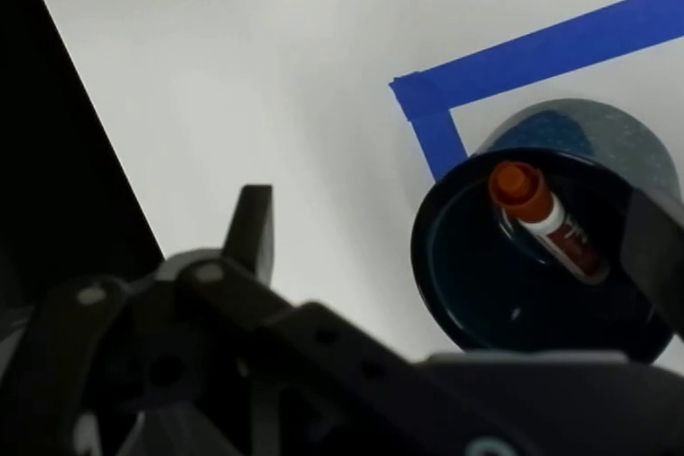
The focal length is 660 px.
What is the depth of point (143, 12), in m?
0.430
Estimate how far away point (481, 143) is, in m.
0.342
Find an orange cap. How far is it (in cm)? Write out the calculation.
Position in the image: (519, 191)
Opposite edges: (506, 211), (538, 170)
Apparent size = sqrt((538 - 506)**2 + (211 - 170)**2) = 52 px
Real size ~ 1.8 cm
Distance from the camera = focal length * real size / apparent size = 660 * 1.8 / 52 = 22.8 cm
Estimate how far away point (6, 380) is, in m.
0.090
